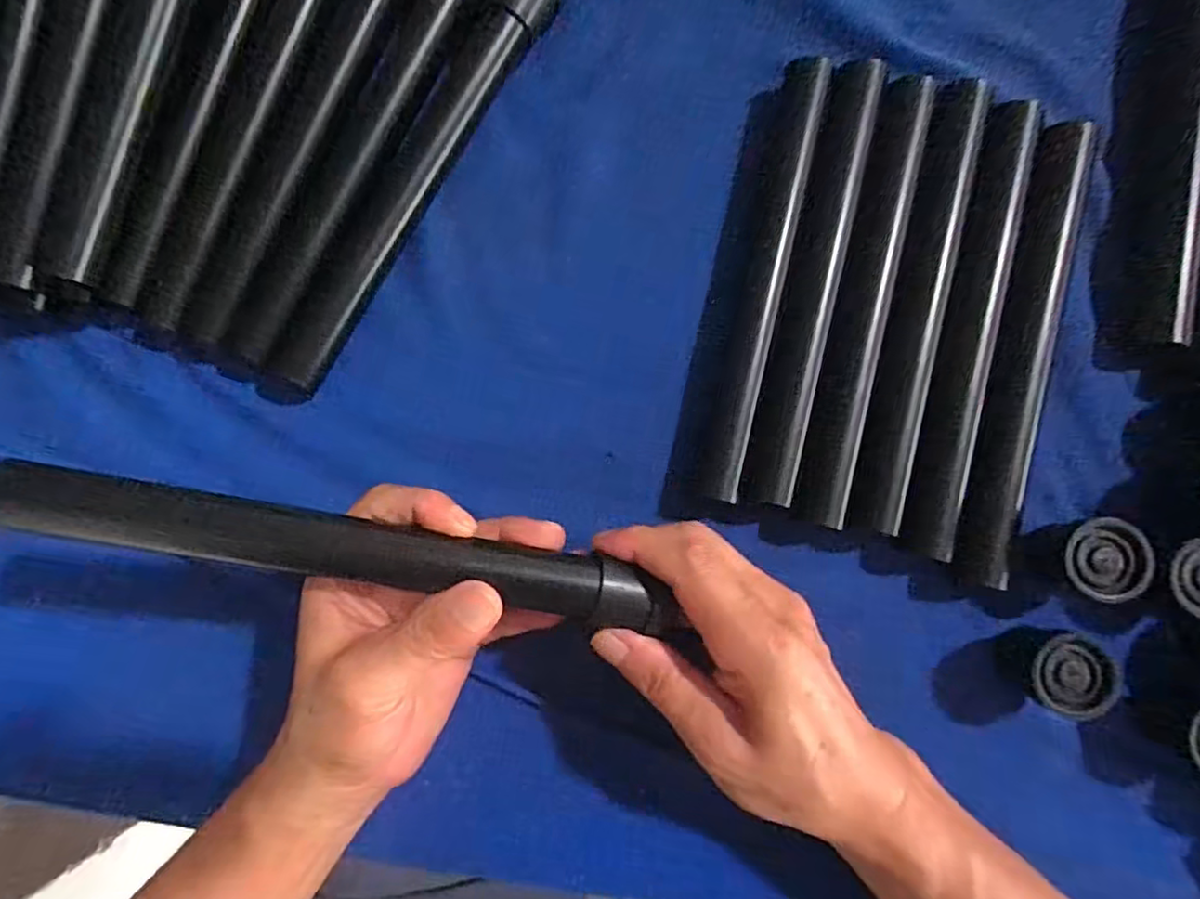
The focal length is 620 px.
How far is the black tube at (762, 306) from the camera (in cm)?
30.6
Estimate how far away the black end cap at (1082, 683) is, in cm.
27.5
